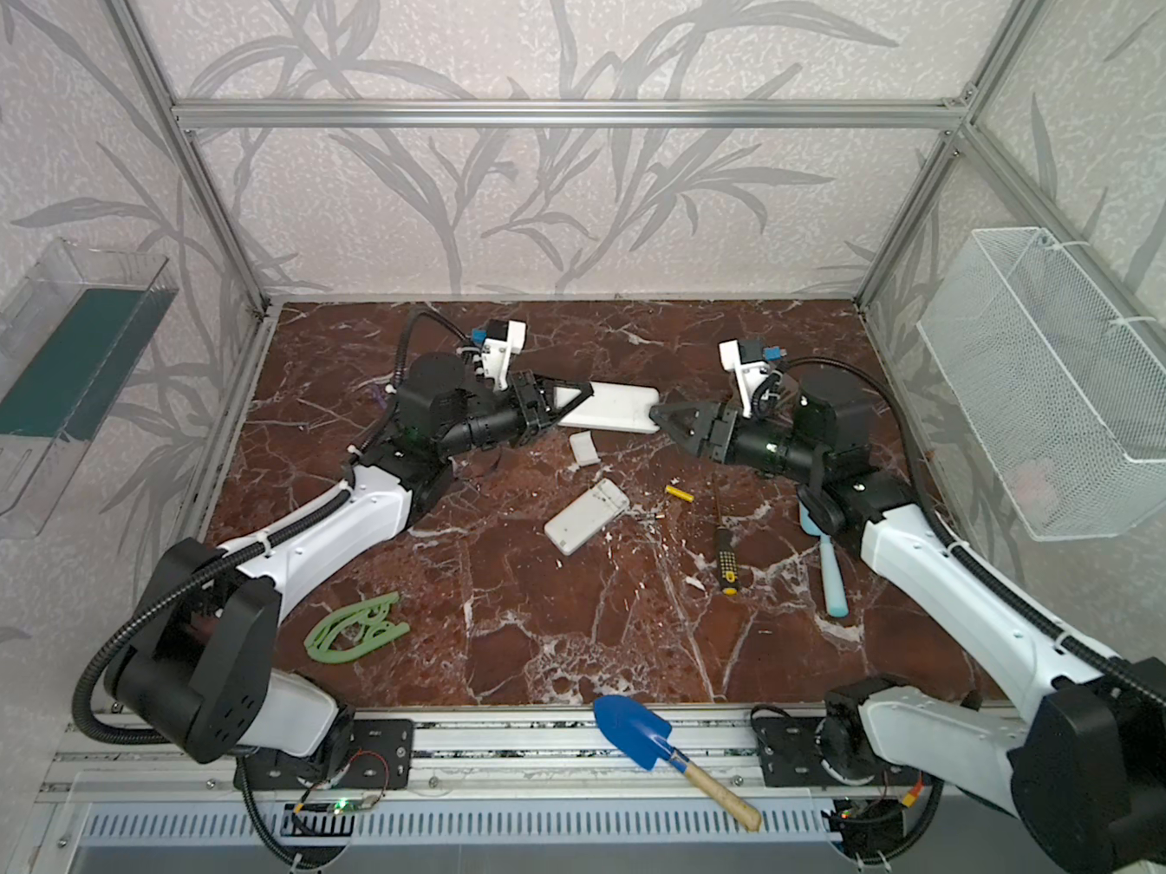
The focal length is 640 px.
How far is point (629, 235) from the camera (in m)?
1.190
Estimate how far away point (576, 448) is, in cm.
103.3
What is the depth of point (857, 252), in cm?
121.7
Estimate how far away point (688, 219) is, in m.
1.161
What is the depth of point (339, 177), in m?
1.082
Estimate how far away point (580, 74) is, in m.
0.955
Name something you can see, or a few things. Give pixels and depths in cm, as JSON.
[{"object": "white battery cover", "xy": [583, 446], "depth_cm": 103.7}, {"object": "black yellow screwdriver", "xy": [726, 538], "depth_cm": 93.7}]
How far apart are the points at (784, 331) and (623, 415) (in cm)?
58.7
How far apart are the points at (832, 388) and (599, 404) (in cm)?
26.0
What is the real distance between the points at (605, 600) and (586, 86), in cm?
75.2
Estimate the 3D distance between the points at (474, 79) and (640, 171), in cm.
31.5
